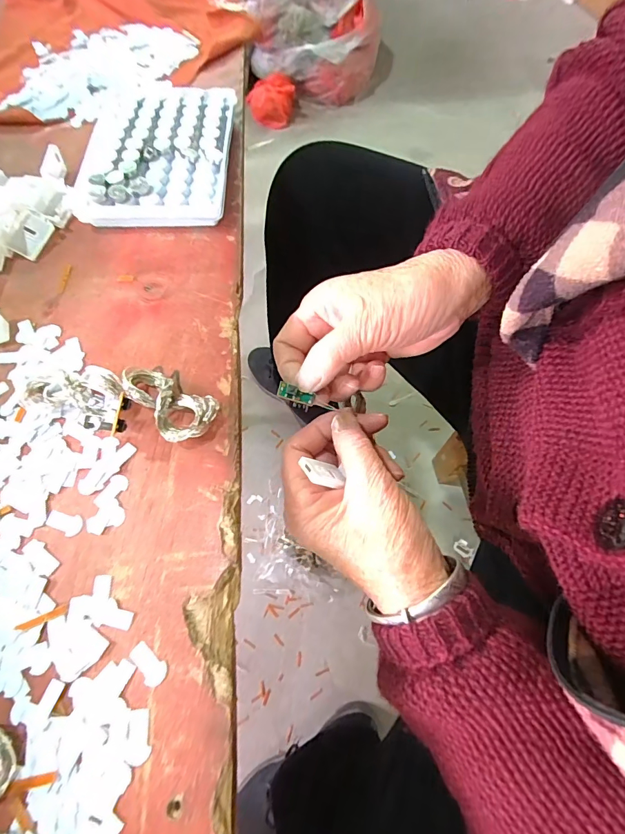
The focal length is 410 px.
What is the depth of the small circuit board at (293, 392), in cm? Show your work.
Edges: (277, 388), (314, 402)
True size ≈ 2.3 cm
Size in pixels = √((314 - 277)² + (402 - 388)²) = 40 px
Depth = focal length · true size / size in pixels = 410 · 2.3 / 40 = 23.6 cm
